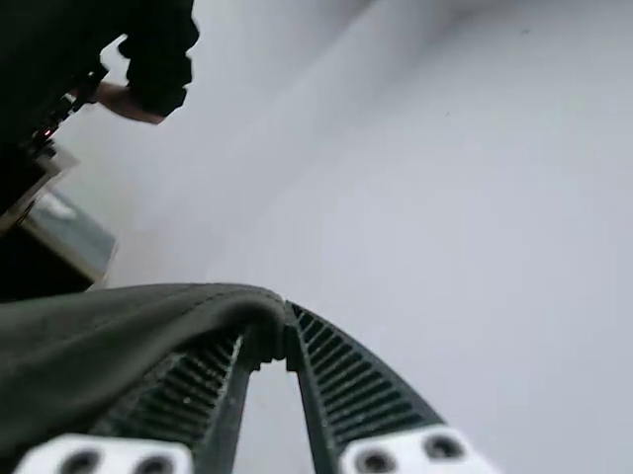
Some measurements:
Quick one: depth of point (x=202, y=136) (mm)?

1265 mm

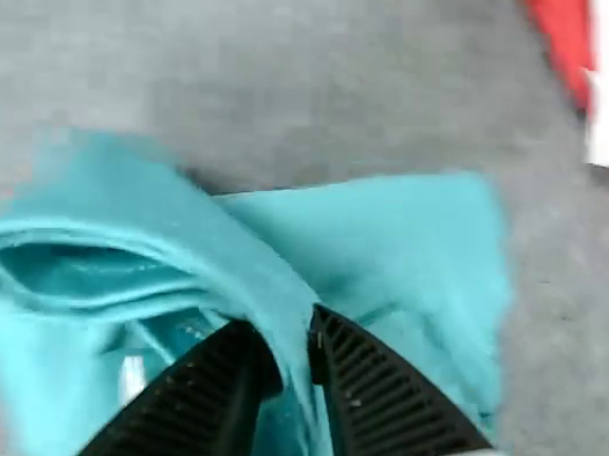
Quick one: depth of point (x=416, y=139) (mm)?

208 mm

